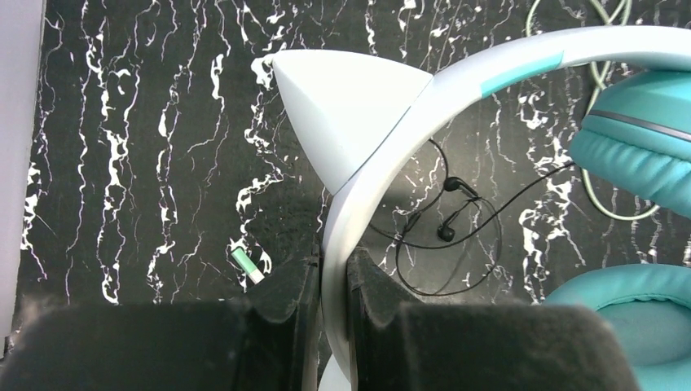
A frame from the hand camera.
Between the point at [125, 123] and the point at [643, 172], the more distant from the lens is the point at [125, 123].
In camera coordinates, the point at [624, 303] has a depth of sixteen centimetres.
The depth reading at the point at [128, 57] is forty centimetres.
